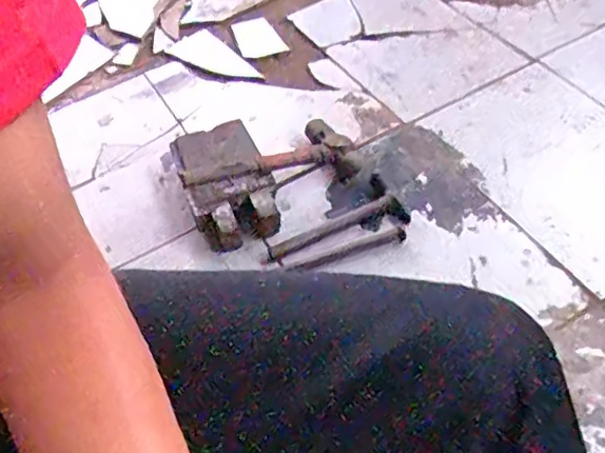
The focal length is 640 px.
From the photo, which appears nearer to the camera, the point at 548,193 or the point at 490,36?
the point at 490,36

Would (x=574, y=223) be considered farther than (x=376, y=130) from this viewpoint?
Yes

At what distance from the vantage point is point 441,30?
1.105 metres

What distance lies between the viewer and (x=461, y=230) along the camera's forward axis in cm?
88.3

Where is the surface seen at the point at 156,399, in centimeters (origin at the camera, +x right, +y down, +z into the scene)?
(-7.0, 8.3, 30.8)

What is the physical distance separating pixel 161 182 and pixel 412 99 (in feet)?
1.381

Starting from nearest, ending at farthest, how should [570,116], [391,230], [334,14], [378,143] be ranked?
[391,230]
[378,143]
[570,116]
[334,14]

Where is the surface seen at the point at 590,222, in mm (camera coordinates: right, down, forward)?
(569, -7, 1262)

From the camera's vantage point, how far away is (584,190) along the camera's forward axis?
122.5 centimetres

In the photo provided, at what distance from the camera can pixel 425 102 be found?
3.327 ft

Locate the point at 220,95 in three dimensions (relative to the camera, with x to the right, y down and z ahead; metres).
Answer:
(-0.143, -0.230, 1.123)

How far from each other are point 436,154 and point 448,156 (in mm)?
18

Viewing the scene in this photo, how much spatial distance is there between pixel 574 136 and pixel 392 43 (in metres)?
0.367

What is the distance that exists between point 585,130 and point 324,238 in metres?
0.554

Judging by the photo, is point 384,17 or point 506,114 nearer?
point 506,114

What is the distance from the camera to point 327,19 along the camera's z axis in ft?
4.027

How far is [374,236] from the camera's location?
0.880m

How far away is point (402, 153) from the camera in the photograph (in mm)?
977

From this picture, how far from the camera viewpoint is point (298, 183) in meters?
0.949

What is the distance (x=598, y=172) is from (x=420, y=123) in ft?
1.271

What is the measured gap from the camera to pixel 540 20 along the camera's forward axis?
3.794 feet

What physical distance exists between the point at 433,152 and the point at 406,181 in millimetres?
75

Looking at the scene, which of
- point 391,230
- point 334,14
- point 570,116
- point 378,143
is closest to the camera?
point 391,230
